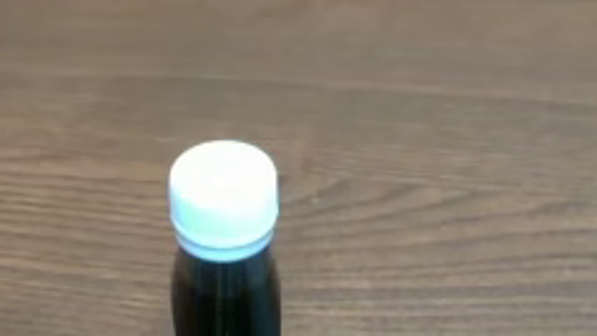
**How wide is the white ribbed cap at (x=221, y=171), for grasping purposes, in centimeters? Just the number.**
3

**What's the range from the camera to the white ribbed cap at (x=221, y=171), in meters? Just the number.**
0.22

